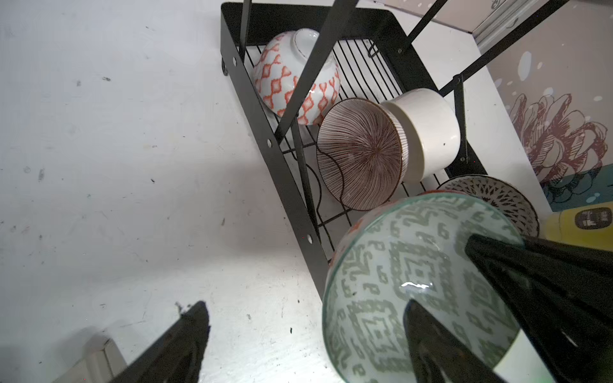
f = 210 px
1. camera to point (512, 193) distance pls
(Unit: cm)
24 cm
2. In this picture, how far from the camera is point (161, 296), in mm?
194 mm
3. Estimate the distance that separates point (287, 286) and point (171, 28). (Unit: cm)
33 cm
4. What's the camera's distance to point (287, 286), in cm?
23 cm
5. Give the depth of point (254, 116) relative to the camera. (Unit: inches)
9 in
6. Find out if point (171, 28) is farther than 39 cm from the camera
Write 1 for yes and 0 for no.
0
